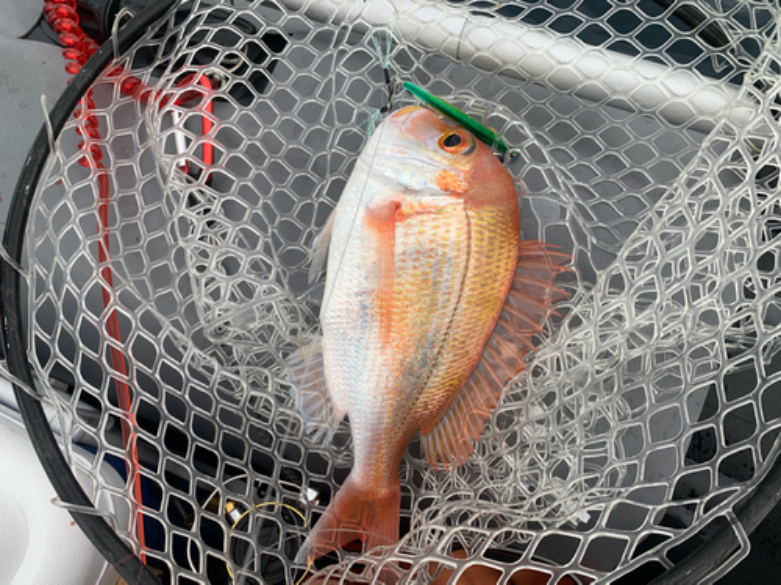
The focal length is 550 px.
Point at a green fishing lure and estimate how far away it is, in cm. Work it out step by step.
Location: (458, 117)
Opposite edges: (405, 83), (511, 153)
Size in the image = √((511 − 405)² + (153 − 83)²) = 127 px
True size ≈ 9.5 cm
Depth = focal length × true size ÷ size in the image = 550 × 9.5 ÷ 127 = 41.1 cm
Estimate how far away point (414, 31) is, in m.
0.47
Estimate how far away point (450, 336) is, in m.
0.41
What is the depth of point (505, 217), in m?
0.40
